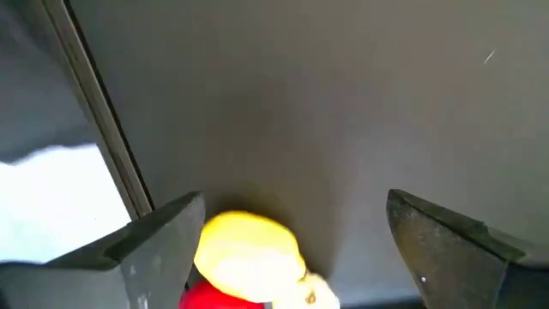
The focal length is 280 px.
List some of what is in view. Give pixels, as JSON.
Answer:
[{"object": "whitish bulb", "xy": [313, 295]}]

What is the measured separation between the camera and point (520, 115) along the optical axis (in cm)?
15.8

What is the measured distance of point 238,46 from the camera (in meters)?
0.168

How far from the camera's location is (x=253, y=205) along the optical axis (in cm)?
20.2

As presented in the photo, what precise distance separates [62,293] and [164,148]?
0.534 feet

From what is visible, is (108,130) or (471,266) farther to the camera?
(108,130)

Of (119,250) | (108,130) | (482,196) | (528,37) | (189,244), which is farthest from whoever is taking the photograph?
(108,130)

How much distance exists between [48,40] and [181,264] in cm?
19.3

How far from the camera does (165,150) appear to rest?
0.197m

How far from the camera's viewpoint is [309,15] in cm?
15.7

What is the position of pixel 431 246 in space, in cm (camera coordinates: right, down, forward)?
(4.4, 2.6, 7.7)

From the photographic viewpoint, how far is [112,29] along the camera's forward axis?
0.175 meters

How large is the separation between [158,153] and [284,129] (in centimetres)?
9.2

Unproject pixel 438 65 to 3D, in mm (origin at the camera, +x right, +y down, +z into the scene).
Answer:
(92, -50, 156)

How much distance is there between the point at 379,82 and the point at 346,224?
97mm

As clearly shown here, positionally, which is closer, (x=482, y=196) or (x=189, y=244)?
(x=189, y=244)

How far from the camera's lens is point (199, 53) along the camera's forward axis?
0.172 meters

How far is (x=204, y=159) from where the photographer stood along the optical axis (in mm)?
196
